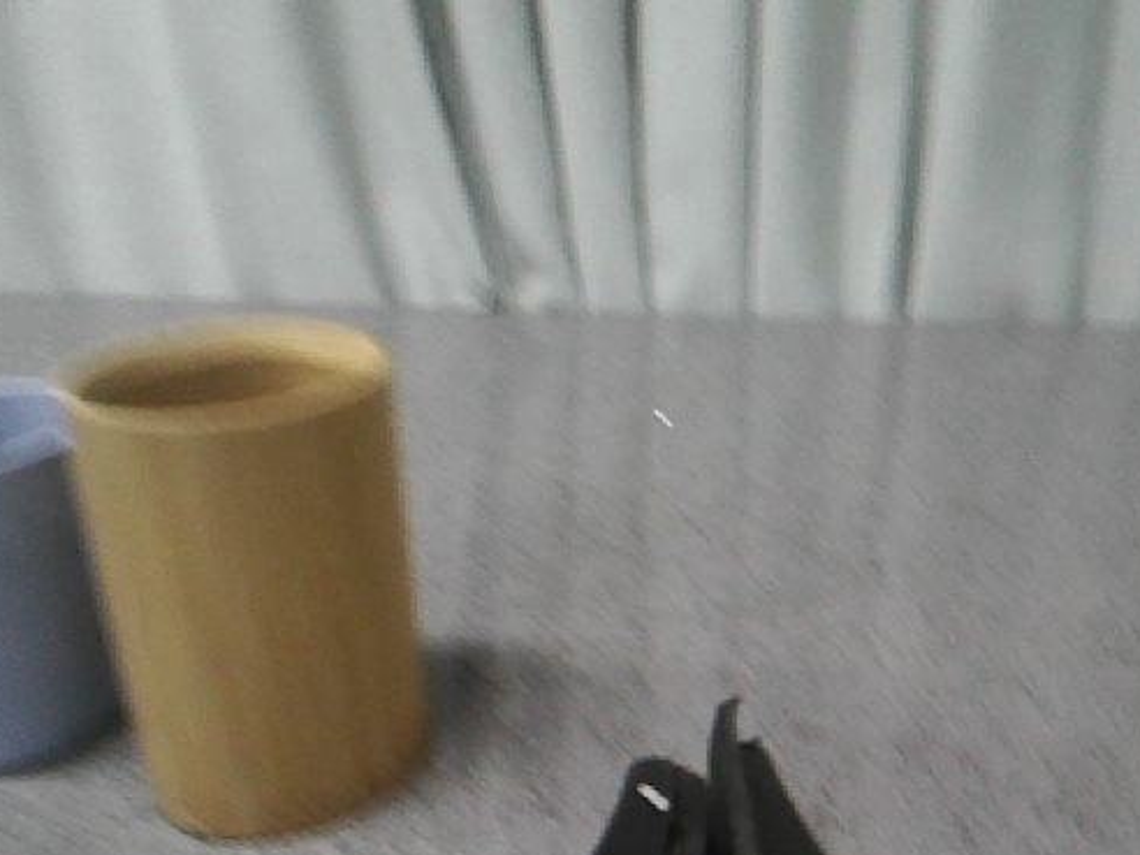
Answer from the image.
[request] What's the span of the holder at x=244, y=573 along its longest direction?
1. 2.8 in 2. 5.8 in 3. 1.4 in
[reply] 2
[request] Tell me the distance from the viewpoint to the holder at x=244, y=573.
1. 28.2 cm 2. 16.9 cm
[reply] 1
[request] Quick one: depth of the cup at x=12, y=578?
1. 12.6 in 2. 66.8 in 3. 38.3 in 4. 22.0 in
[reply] 1
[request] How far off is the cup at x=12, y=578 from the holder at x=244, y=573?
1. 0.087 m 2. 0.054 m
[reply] 1
